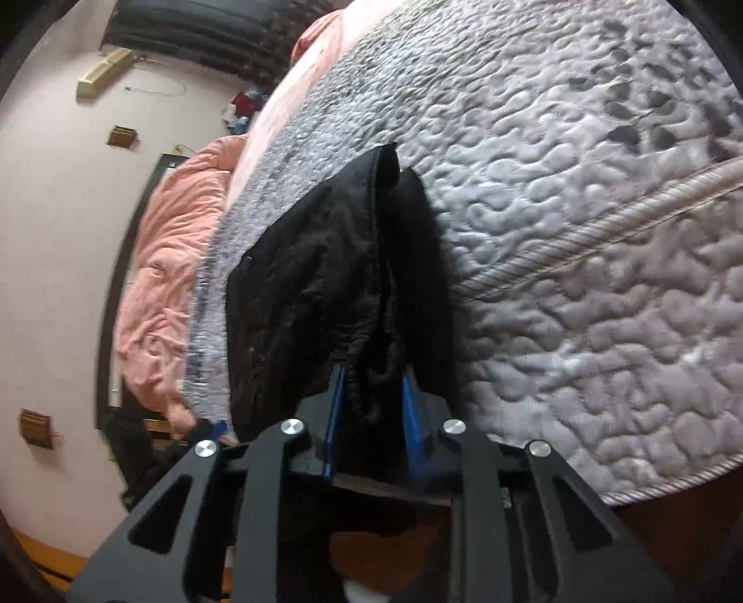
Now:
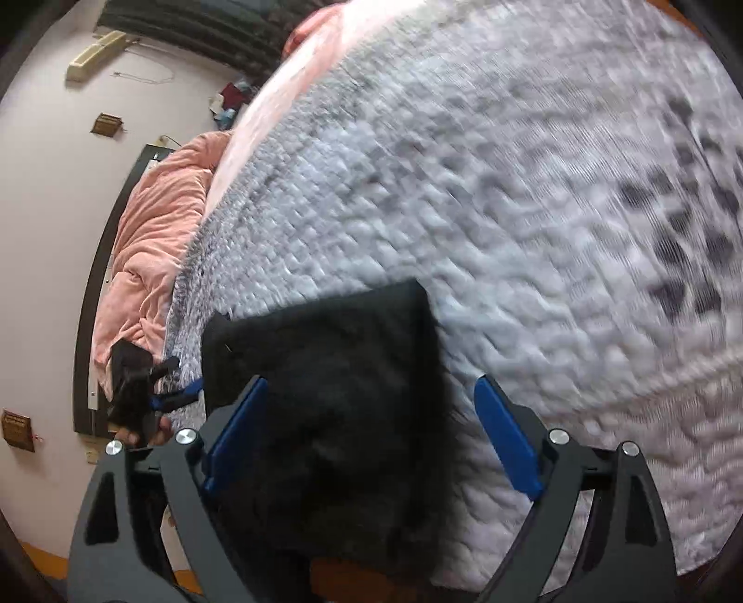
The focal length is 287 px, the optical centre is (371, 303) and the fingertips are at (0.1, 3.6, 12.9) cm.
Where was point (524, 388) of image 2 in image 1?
[520, 233]
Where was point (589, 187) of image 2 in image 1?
[545, 87]
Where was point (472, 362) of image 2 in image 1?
[474, 228]
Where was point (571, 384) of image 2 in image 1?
[562, 219]
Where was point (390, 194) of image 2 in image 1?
[393, 132]
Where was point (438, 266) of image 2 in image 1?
[435, 167]
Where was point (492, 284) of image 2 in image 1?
[482, 166]
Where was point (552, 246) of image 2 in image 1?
[524, 128]
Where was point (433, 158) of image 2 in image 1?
[424, 99]
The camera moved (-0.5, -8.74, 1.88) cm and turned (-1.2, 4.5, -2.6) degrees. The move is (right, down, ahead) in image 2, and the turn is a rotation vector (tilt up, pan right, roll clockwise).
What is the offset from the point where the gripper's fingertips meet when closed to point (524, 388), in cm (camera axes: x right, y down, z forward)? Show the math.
In image 1: (520, 233)
Lens distortion: too large to triangulate
Estimated depth ≈ 13.9 cm
Right of the camera ≈ 8.5 cm
Down from the camera ≈ 4.8 cm
From the fingertips = (right, down, depth) - fingertips = (8.5, 4.8, 13.9) - (0.1, 3.6, 12.9) = (8.4, 1.2, 1.0) cm
Would the fingertips close on that exact spot? no
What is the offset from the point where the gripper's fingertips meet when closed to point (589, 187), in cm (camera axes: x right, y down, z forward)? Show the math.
In image 1: (545, 87)
Lens distortion: too large to triangulate
Estimated depth ≈ 12.1 cm
Right of the camera ≈ 12.8 cm
Down from the camera ≈ -6.8 cm
From the fingertips = (right, down, depth) - fingertips = (12.8, -6.8, 12.1) - (0.1, 3.6, 12.9) = (12.7, -10.4, -0.8) cm
Would the fingertips close on that exact spot? no
